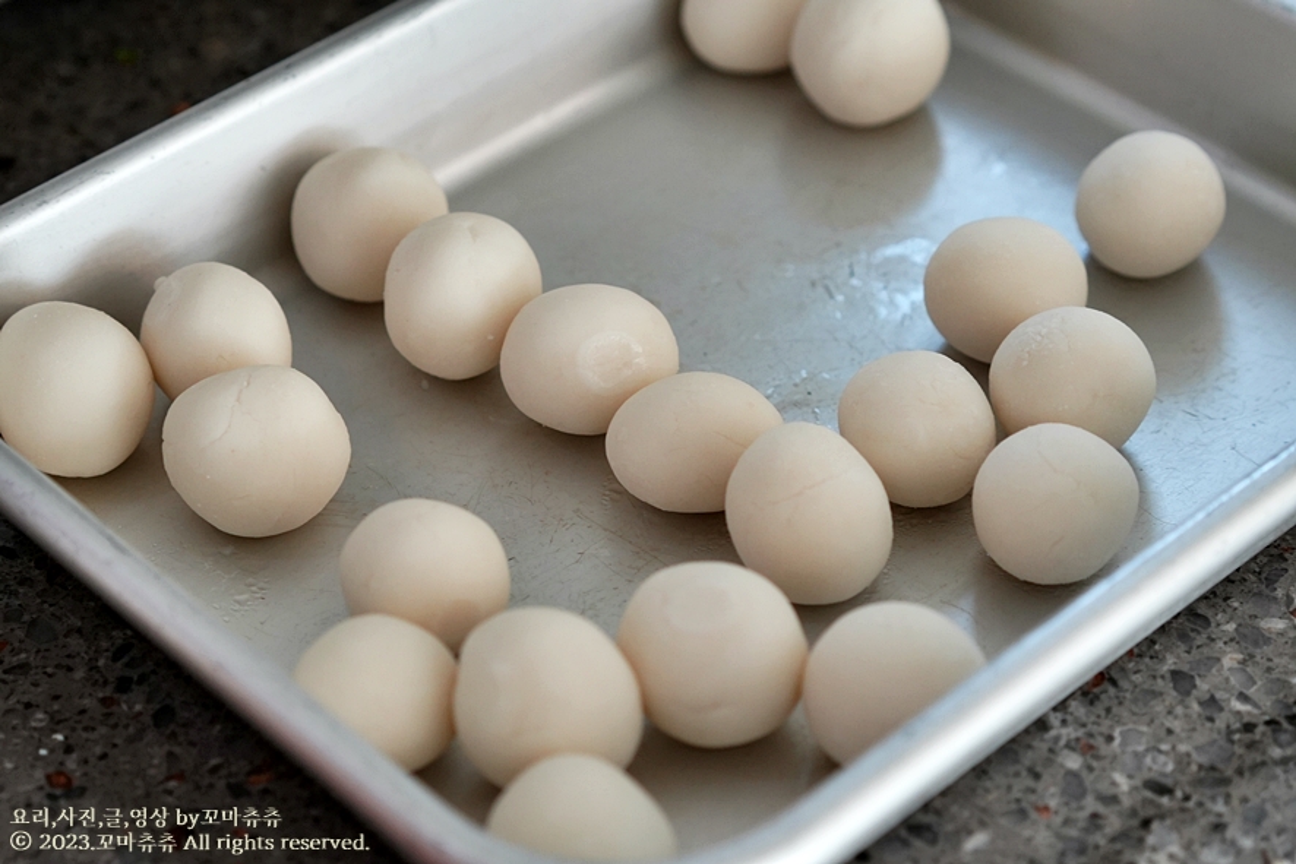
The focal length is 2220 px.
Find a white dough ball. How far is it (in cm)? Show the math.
Location: (543, 692)
Edges: (457, 687), (639, 698)
Apparent size = sqrt((639 - 457)^2 + (698 - 687)^2) = 182 px
Physical size ≈ 2.7 cm
Distance from the camera = focal length * physical size / apparent size = 2220 * 2.7 / 182 = 32.9 cm
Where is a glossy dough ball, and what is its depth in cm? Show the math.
Location: (255, 449)
Edges: (163, 442), (350, 456)
Apparent size = sqrt((350 - 163)^2 + (456 - 442)^2) = 188 px
Physical size ≈ 3.2 cm
Distance from the camera = focal length * physical size / apparent size = 2220 * 3.2 / 188 = 37.8 cm
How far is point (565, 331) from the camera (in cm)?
39.5
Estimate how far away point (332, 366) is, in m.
0.430
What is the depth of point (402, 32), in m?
0.448
